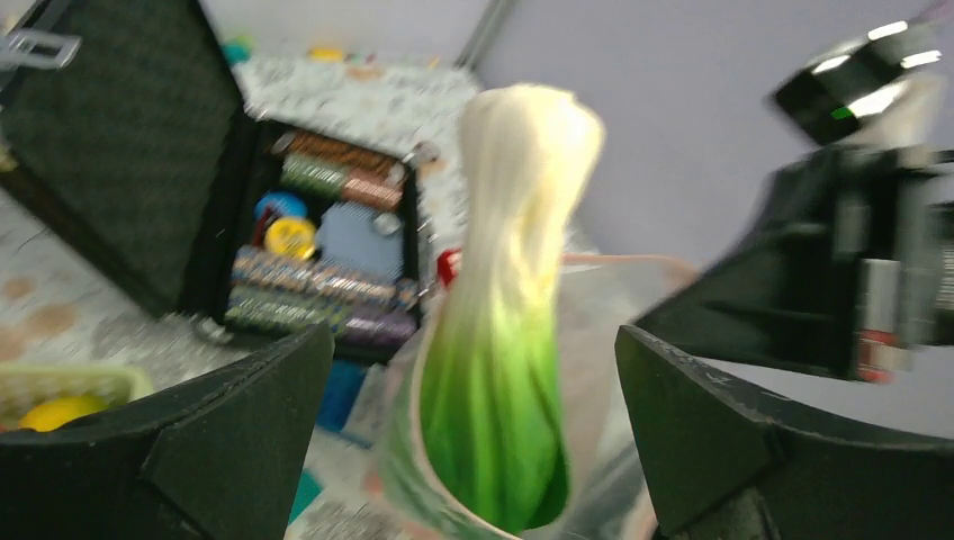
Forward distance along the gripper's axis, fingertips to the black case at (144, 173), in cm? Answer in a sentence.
The black case at (144, 173) lies ahead of the gripper tips, along the gripper axis, by 21.8 cm.
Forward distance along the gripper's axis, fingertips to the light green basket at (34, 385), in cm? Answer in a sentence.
The light green basket at (34, 385) lies ahead of the gripper tips, along the gripper axis, by 6.2 cm.
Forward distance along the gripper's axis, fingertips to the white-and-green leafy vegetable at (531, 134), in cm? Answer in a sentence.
The white-and-green leafy vegetable at (531, 134) lies ahead of the gripper tips, along the gripper axis, by 7.4 cm.
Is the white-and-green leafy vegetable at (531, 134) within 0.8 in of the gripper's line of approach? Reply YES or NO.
NO.
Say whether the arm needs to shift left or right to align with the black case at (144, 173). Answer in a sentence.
Relative to the end effector, the black case at (144, 173) falls on the left.
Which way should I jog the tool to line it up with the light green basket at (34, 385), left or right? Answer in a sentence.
For alignment with the light green basket at (34, 385), the direction of travel is left.
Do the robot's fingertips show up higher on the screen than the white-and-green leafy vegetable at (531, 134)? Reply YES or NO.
NO.
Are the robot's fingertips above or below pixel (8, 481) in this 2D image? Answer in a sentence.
In the 2D image, the robot's fingertips are above pixel (8, 481).
